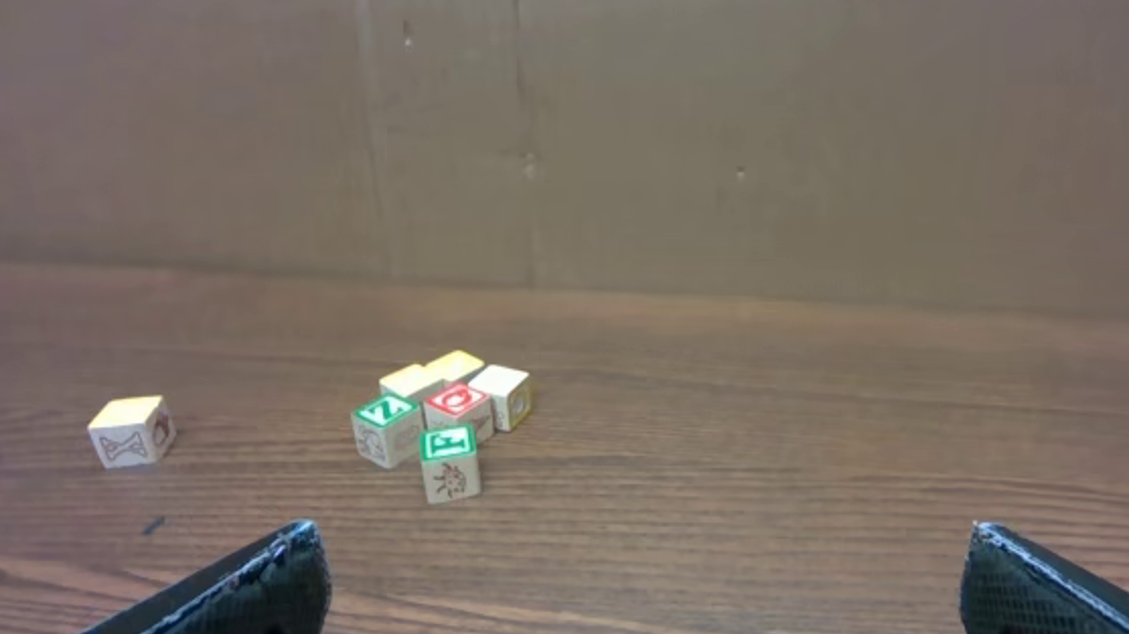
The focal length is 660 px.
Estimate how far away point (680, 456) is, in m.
0.412
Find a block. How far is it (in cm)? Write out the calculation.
Pixel: (130, 428)
Endpoints: (127, 400), (136, 464)
Size in the image = √((136 − 127)² + (464 − 400)²) = 65 px
Real size ≈ 4.0 cm
Distance = focal length × real size ÷ size in the image = 660 × 4.0 ÷ 65 = 40.6 cm
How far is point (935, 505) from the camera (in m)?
0.374
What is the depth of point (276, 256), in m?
0.670
